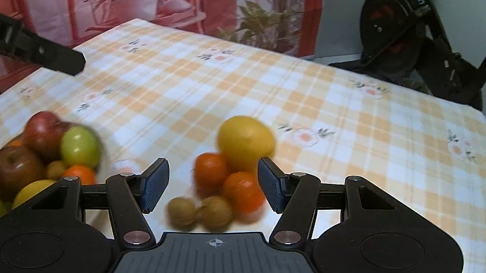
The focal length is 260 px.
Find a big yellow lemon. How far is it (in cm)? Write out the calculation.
Position in the image: (246, 142)
Opposite edges: (223, 156), (269, 129)
Span in the image = √((269 - 223)² + (156 - 129)²) = 53 px
True span ≈ 4.9 cm
Distance from the camera = focal length × true span / span in the image = 260 × 4.9 / 53 = 24.0 cm
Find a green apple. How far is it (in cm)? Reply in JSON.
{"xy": [79, 147], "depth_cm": 23.4}
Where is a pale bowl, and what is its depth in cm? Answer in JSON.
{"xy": [104, 161], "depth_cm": 25.1}
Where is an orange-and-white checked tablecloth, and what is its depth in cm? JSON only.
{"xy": [345, 137], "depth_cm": 27.9}
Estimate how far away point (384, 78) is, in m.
1.16
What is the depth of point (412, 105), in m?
0.32
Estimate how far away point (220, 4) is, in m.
0.80
